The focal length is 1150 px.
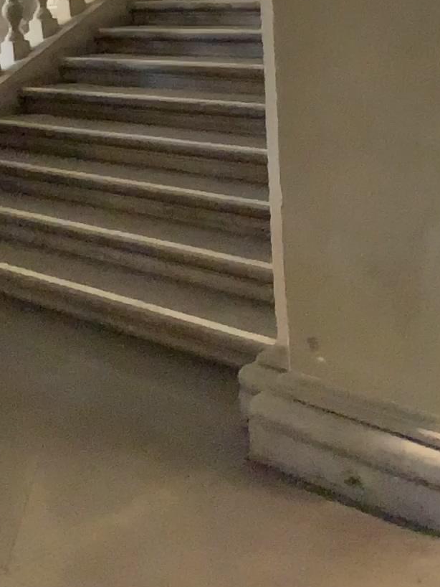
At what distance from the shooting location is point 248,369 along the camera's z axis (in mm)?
3475

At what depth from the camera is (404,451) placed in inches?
120

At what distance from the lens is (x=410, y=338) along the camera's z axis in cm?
306

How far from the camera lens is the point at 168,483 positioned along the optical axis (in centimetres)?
330

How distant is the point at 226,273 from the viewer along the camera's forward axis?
4608 millimetres

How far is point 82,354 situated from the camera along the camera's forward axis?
4.32m

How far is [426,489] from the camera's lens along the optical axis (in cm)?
301

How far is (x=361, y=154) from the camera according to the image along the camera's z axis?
3.01 meters
